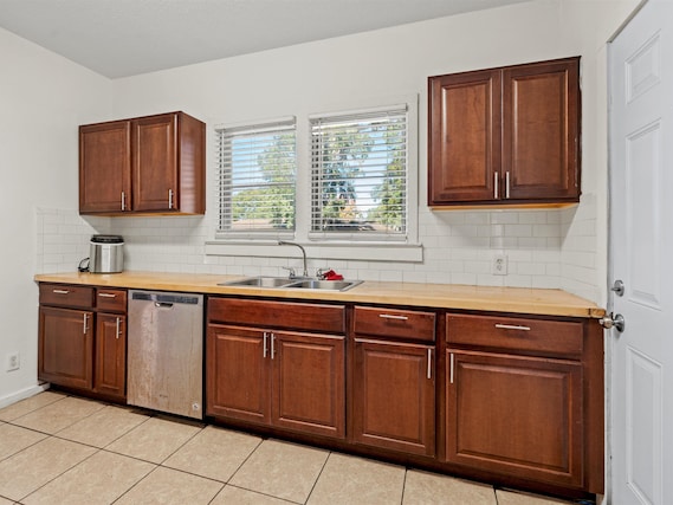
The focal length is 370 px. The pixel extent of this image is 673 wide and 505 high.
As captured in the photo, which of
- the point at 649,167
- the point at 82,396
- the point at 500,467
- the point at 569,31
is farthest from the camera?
the point at 82,396

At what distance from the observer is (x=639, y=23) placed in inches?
58.6

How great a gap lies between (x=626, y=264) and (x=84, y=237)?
386cm

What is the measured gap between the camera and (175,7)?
240 centimetres

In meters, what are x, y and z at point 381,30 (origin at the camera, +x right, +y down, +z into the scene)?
(0.32, -1.62, 2.71)

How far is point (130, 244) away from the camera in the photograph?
3.42 metres

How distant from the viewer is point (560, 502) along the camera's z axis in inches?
71.5

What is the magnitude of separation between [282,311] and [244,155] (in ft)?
5.11

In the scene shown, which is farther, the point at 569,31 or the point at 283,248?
the point at 283,248

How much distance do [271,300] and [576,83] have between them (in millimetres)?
2043

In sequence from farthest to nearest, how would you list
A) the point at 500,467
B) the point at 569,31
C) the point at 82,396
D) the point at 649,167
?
the point at 82,396, the point at 569,31, the point at 500,467, the point at 649,167

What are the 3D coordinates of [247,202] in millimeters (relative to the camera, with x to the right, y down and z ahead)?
(-754, -420, 3100)

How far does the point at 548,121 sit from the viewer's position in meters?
2.05

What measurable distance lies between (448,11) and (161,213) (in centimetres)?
260

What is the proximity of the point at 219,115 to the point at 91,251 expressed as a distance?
159 cm

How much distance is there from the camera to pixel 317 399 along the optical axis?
6.98ft

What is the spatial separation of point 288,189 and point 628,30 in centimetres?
217

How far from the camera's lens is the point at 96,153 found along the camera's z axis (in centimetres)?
309

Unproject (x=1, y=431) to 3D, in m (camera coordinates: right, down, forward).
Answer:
(-2.13, 1.14, 2.26)

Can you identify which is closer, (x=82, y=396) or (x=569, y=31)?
(x=569, y=31)

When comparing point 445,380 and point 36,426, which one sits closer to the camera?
point 445,380

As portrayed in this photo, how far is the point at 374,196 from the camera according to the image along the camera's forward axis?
275 cm

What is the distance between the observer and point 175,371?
2.41 metres
